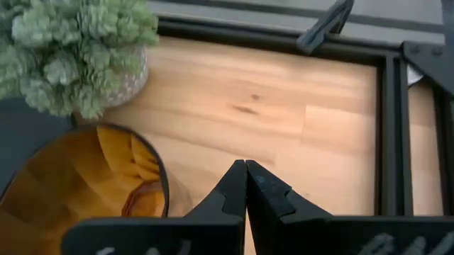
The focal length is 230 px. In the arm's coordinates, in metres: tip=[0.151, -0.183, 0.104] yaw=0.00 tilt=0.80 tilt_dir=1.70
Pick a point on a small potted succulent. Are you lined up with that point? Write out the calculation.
Small potted succulent: pixel (74, 42)
Spot straight below the gripper: (252, 199)
Error right in the picture ≈ -0.124 m
Error up in the picture ≈ 0.098 m
Picture right, in the arm's axes = (cos(yaw), sin(yaw)) = (cos(0.00), sin(0.00)) = (1.000, 0.000)
Picture up, in the arm's axes = (-sin(yaw), cos(yaw)) = (0.000, 1.000)
Move = error right * picture right + error up * picture up = -0.124 * (1.000, 0.000) + 0.098 * (0.000, 1.000) = (-0.124, 0.098) m
Goal = tip + move = (0.151, -0.183) + (-0.124, 0.098) = (0.027, -0.085) m
Length of the move = sqrt((-0.124)^2 + 0.098^2) = 0.158 m
Lined up (within 0.02 m)? 0.158 >= 0.02, so no
